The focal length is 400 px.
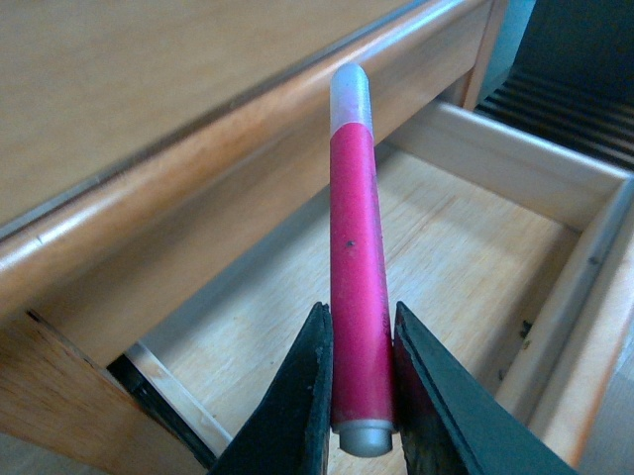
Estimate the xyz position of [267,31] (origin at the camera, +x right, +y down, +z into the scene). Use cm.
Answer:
(-2.5, -10.9, 20.2)

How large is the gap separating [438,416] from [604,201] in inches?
14.21

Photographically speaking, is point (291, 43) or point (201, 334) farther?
point (201, 334)

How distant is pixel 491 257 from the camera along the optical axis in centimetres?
35.4

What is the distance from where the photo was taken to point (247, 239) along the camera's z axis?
0.224 m

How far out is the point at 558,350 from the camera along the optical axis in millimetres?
223

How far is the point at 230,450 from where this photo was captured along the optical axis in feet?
0.201

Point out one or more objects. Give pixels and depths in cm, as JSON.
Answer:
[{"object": "marker", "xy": [355, 257], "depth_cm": 10.3}]

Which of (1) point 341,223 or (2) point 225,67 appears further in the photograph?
(2) point 225,67

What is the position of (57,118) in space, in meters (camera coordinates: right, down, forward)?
(-0.109, -0.053, 0.165)

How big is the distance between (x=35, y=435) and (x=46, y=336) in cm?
5.7

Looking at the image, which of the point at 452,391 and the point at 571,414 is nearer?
the point at 452,391

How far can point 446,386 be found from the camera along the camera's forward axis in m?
0.070

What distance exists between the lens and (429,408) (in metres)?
0.069

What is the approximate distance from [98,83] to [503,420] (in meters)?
0.200

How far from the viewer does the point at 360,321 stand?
93 millimetres

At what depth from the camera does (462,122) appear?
0.383 metres
